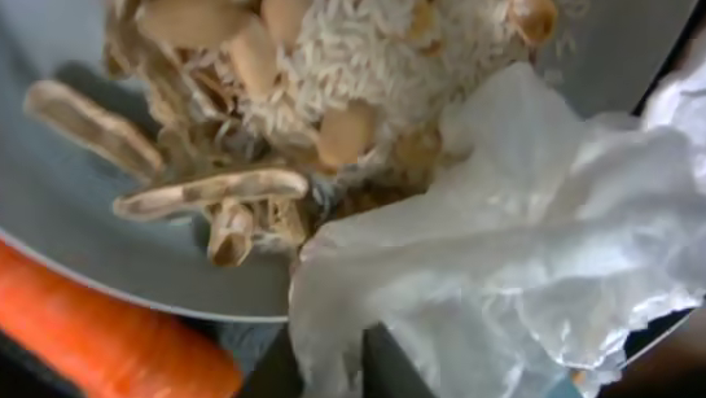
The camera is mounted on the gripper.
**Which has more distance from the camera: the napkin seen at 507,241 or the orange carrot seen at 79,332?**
the orange carrot

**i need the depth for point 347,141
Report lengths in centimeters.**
10.4 centimeters

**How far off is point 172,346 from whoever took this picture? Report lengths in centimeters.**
13.6 centimeters

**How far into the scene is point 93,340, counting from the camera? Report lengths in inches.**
4.8 inches

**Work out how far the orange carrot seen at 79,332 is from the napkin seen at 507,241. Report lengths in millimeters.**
122 millimeters

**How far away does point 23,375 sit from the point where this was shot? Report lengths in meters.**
0.137 meters

